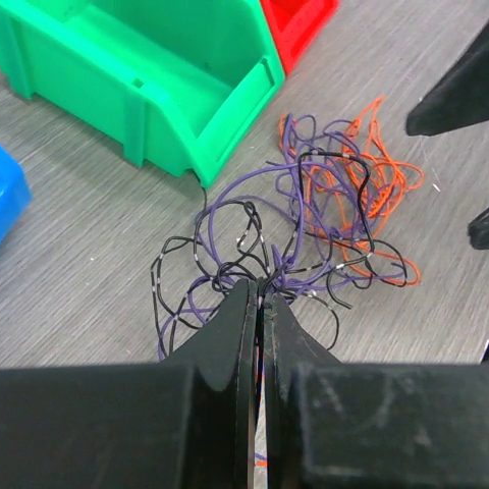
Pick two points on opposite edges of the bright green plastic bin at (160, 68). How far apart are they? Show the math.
Physical size ≈ 17.7 cm
Edges: (18, 93), (274, 93)
Apparent size = 274 - 18 = 256 px
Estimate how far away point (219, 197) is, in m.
0.313
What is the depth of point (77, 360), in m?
0.247
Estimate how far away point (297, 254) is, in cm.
31.4
